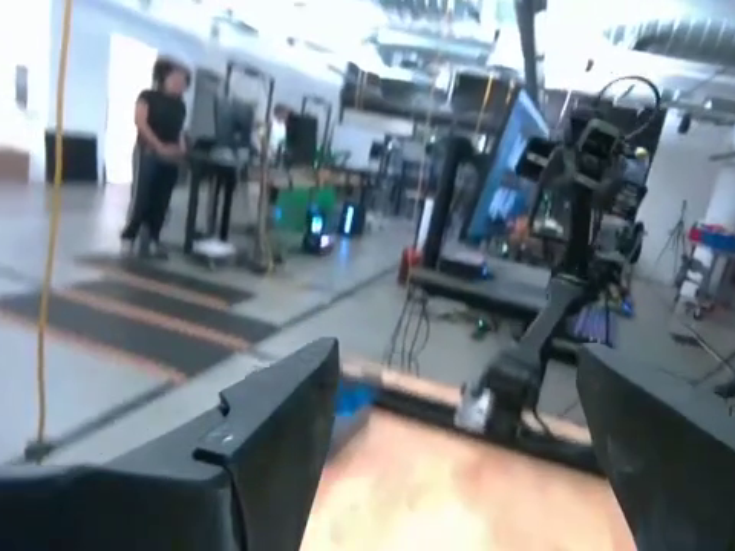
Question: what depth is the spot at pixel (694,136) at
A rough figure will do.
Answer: 4.9 metres

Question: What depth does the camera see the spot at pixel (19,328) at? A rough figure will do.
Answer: 2.9 metres

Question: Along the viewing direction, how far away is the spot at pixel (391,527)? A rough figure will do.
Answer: 0.6 metres

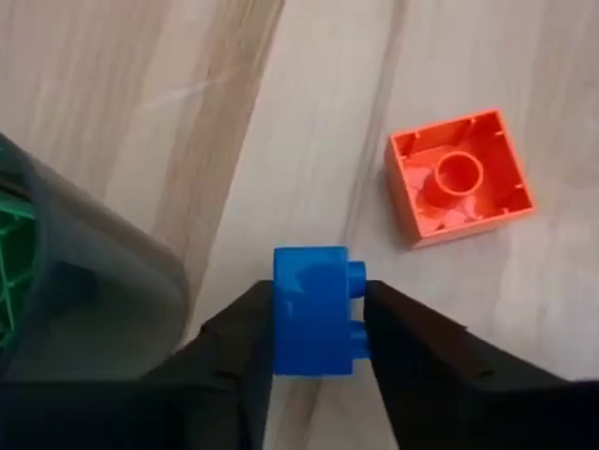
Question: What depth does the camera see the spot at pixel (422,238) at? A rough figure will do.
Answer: 0.1 metres

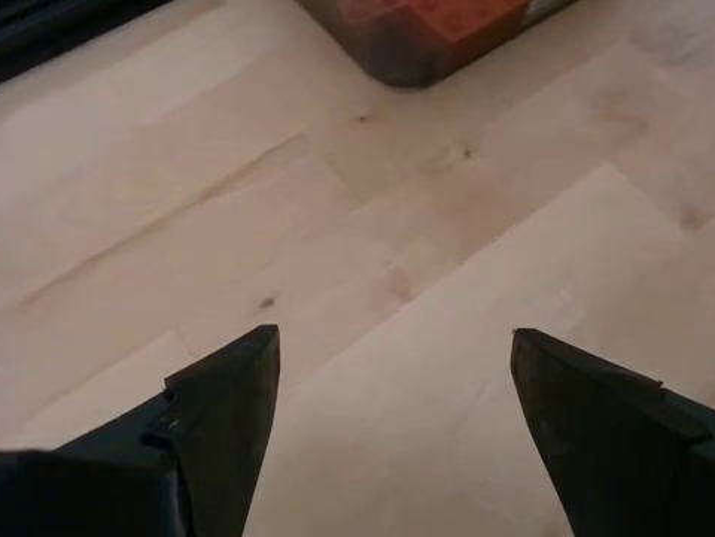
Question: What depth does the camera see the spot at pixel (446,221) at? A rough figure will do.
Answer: 0.2 metres

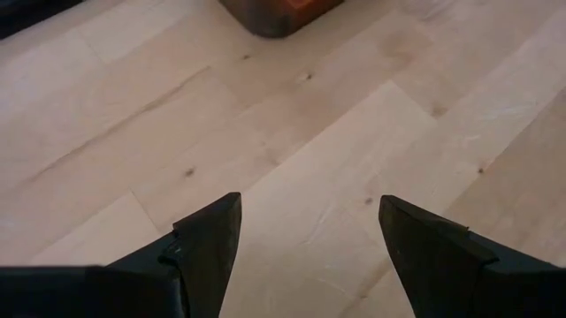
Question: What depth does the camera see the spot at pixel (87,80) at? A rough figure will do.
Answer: 0.2 metres

